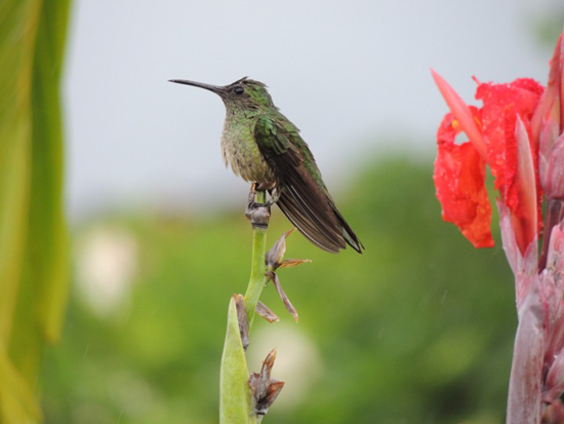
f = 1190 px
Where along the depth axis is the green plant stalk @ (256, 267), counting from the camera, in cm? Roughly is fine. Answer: 38 cm.
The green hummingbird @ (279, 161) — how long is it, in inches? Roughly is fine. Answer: I'd guess 4 in.
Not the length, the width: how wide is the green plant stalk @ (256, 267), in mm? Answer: Best guess: 5 mm.
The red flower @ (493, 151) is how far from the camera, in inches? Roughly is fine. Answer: The camera is 16 in from the red flower @ (493, 151).
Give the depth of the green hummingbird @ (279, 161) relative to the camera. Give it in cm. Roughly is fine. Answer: Approximately 43 cm.
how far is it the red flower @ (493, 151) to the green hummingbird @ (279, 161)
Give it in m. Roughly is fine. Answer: Roughly 0.08 m in a straight line.
